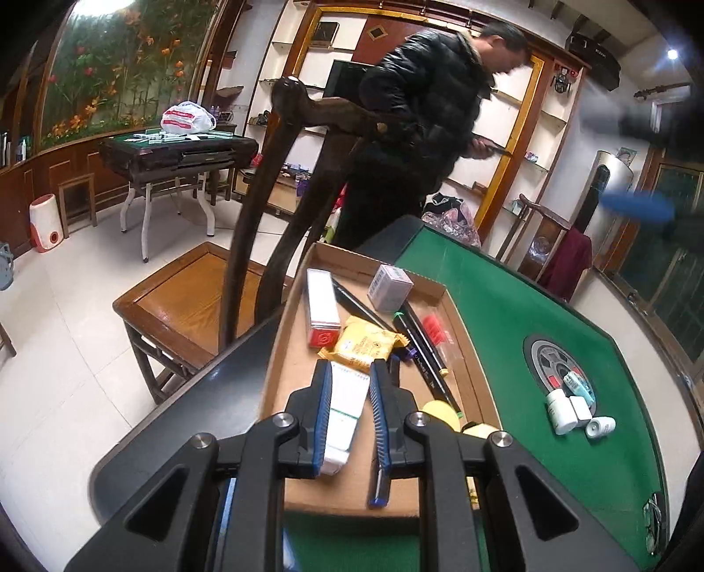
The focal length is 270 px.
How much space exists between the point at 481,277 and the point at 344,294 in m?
0.42

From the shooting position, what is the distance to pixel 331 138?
365 mm

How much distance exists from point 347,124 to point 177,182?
1.89 meters

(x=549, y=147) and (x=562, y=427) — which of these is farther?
(x=549, y=147)

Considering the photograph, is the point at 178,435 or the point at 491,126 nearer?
the point at 178,435

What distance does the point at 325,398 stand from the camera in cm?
9.3

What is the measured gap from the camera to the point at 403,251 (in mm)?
556

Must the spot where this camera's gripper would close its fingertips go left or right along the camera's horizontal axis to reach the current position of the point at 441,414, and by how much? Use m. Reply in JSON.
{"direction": "right", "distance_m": 0.074}

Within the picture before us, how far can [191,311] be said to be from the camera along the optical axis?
1.972ft

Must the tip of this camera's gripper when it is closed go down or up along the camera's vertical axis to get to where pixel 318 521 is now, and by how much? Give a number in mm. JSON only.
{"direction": "down", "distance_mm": 116}

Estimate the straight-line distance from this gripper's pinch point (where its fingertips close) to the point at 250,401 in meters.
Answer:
0.12

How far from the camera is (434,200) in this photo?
201.4 cm

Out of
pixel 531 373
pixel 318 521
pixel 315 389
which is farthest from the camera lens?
pixel 531 373

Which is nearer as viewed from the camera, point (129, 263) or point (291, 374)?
point (291, 374)

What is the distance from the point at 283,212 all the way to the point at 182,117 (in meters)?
1.36

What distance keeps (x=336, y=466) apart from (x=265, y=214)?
2612 millimetres

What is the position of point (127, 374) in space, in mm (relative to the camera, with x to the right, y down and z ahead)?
(-913, 319, 791)

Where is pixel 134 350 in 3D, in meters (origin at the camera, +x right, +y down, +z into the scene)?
(-0.643, 0.161, 0.605)

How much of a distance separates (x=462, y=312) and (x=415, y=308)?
0.11m

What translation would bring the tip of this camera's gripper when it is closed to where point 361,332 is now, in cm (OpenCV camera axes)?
(1.0, -0.1, 12.1)

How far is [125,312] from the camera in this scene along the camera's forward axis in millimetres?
503

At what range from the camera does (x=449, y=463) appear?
58 millimetres

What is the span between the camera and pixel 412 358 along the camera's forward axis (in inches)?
11.20

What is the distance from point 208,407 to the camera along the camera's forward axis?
0.589ft

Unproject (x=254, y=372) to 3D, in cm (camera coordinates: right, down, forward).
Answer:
(-8.4, 6.7, 22.1)

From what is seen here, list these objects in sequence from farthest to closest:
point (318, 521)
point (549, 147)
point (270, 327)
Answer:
point (549, 147) > point (270, 327) > point (318, 521)

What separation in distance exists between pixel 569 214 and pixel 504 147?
0.80 metres
